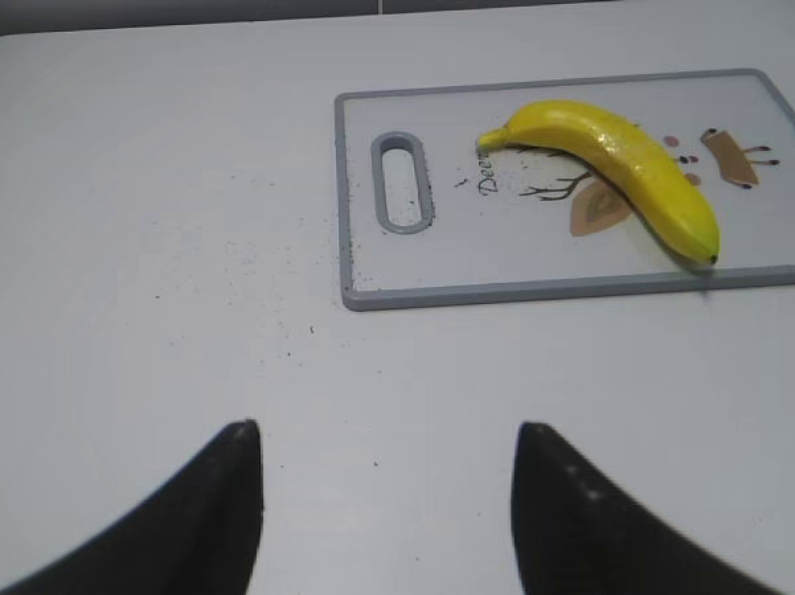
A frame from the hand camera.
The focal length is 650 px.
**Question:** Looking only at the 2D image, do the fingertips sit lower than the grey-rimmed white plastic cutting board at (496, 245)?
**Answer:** Yes.

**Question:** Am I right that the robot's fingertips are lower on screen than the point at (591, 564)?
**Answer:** No.

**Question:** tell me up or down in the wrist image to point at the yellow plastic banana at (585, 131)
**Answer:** Pointing the TCP at the yellow plastic banana means moving it in the image up.

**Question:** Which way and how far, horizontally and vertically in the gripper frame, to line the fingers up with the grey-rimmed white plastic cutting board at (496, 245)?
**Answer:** The sideways and vertical offset from the gripper's axis to the grey-rimmed white plastic cutting board at (496, 245) is 3.1 inches right and 2.0 inches down.

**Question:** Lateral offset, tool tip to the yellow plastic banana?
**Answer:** With respect to the gripper tips, the lateral displacement of the yellow plastic banana is 5.8 inches right.

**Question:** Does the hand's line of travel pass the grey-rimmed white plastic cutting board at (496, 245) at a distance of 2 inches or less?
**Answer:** no

